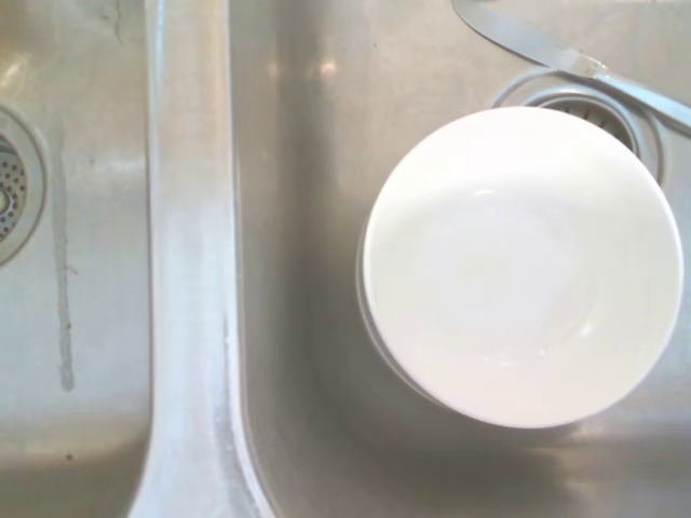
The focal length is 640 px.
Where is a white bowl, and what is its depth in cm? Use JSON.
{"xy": [520, 264], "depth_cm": 32.3}
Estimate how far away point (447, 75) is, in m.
0.402
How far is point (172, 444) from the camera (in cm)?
21.5
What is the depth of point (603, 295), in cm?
32.0
